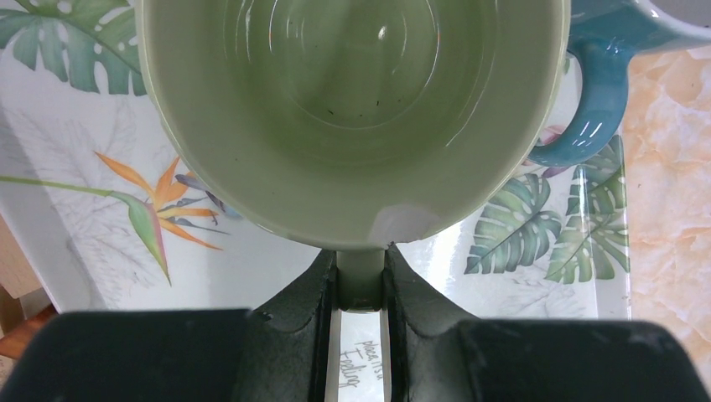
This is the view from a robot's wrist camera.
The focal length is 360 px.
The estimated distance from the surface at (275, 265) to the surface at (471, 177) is 0.128 m.
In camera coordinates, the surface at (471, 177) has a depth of 0.116 m.
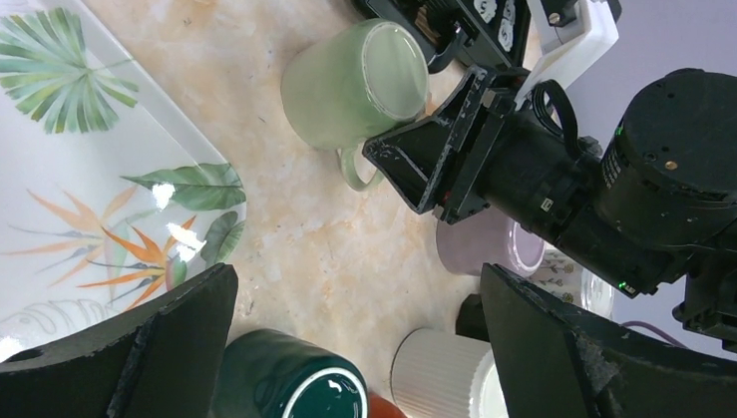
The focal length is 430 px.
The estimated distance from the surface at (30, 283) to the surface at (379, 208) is 0.279 m.
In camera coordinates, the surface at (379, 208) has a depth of 0.422 m.
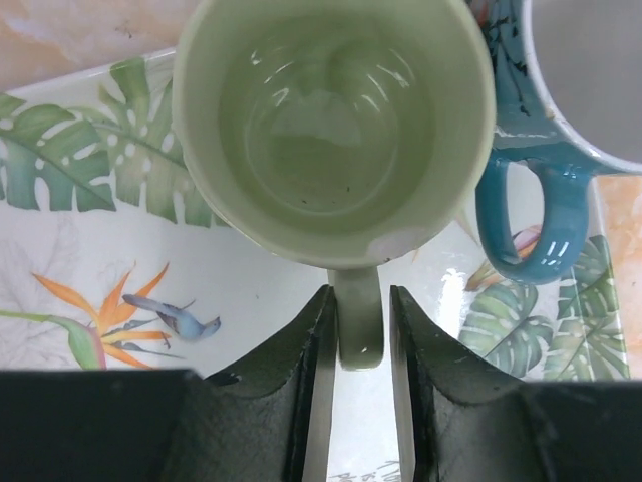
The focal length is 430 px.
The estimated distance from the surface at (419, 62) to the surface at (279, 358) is 0.099 m.
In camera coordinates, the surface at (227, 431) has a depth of 0.033 m.
